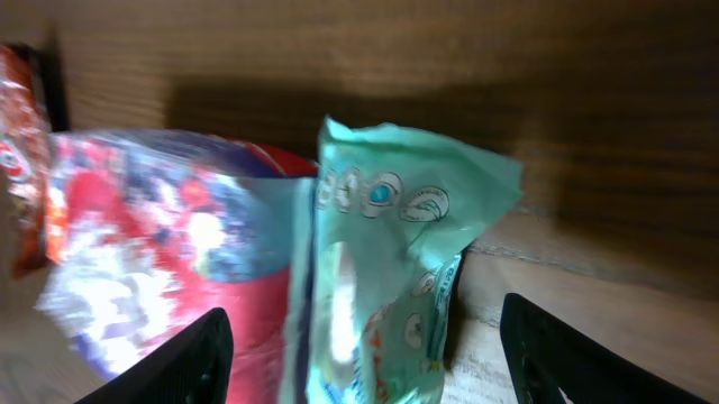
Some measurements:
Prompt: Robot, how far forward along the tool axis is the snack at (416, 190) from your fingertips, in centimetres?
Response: 2.4

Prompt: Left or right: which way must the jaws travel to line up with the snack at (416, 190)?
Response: right

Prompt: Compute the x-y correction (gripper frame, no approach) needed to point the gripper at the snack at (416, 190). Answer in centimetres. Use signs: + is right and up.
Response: (1.7, 3.1)

